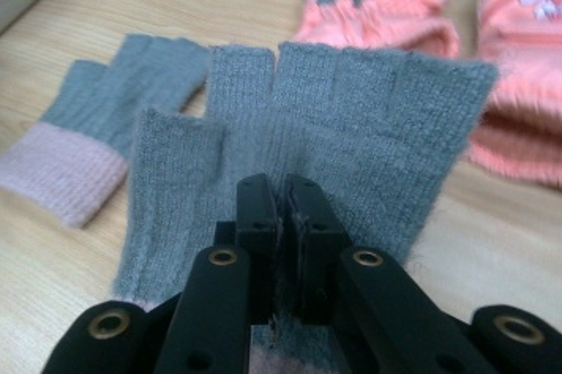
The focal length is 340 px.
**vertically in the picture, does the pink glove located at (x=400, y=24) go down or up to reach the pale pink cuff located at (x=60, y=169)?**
down

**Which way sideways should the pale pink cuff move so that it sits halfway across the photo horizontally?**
right

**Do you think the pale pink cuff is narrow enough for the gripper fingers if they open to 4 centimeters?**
no

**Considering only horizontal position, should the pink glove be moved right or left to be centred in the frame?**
left

